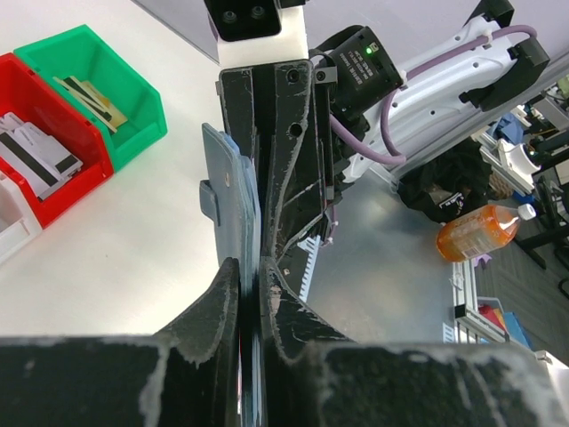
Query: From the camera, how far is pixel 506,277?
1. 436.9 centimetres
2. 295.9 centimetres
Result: 2.
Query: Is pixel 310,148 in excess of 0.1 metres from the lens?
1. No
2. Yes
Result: 2.
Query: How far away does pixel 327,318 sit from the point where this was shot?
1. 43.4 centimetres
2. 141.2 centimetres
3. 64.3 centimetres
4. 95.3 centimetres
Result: 3.
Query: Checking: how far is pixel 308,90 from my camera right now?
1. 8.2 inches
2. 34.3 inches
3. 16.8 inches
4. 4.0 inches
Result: 1.
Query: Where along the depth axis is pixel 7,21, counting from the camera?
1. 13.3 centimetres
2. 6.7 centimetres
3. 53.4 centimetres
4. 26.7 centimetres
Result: 3.
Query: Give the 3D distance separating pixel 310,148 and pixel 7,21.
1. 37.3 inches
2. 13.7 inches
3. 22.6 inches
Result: 3.
